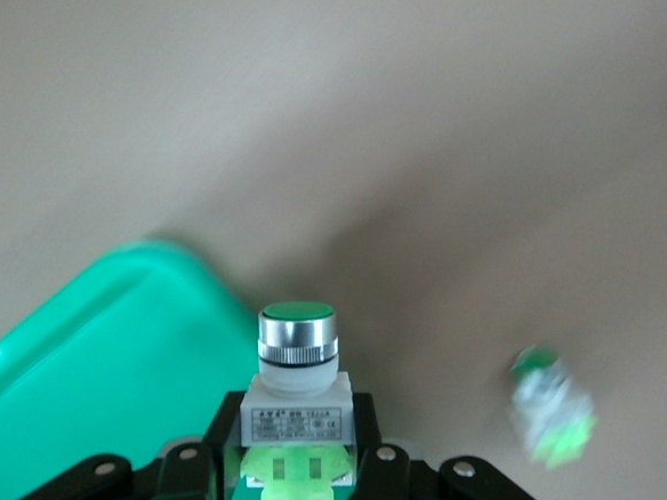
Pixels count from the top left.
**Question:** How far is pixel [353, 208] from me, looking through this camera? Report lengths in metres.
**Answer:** 0.262 metres.

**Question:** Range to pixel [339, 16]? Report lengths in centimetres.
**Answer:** 23.2 centimetres.

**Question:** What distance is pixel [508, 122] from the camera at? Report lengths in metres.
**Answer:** 0.254 metres.

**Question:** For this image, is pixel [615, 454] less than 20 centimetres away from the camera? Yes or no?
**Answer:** No.

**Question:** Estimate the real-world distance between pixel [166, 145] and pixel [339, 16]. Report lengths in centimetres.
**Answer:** 11.7 centimetres.

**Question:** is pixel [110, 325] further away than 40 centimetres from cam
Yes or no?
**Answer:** No.

